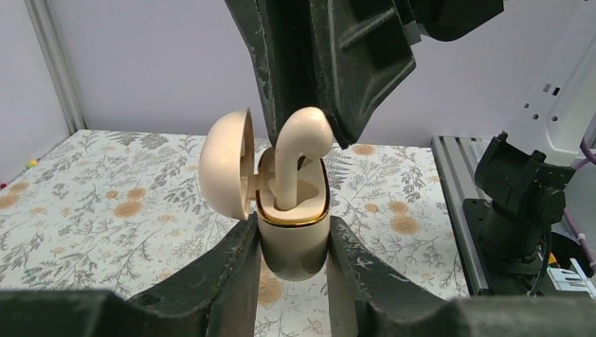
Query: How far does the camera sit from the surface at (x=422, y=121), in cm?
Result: The surface at (x=422, y=121) sits about 77.7cm away.
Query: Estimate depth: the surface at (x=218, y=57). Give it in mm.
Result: Approximately 757mm.
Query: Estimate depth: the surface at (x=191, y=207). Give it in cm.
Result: 60.7cm from the camera.
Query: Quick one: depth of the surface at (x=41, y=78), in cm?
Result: Roughly 76.7cm from the viewpoint.
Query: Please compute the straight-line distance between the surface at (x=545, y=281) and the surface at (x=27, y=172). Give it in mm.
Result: Roughly 797mm in a straight line.
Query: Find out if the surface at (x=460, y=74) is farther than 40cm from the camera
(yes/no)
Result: Yes
